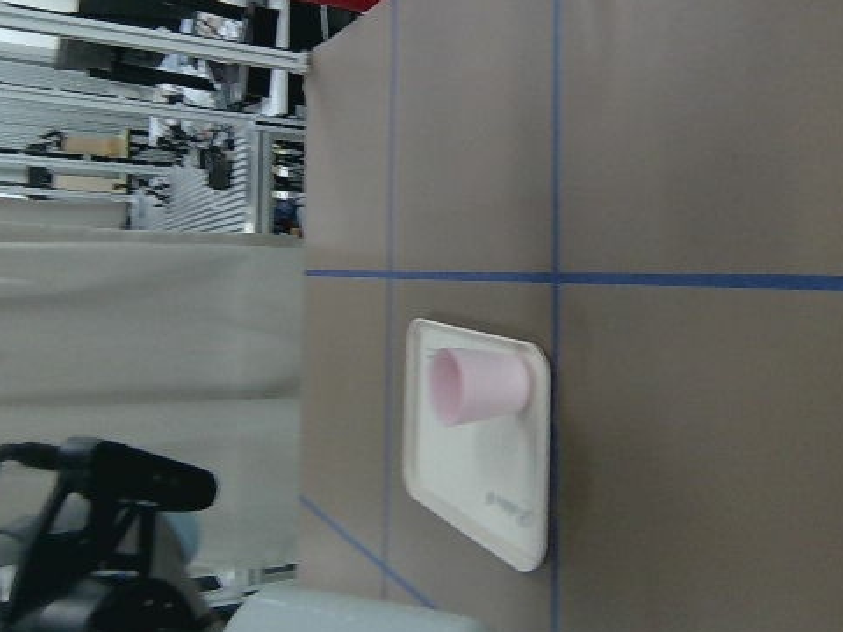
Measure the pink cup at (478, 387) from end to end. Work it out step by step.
Physical size ≈ 10.3 cm
Endpoints: (429, 387), (529, 387)
Size in pixels = 529 − 429 = 100 px
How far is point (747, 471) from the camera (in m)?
0.559
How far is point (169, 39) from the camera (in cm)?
137.2
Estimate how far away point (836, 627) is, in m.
0.492
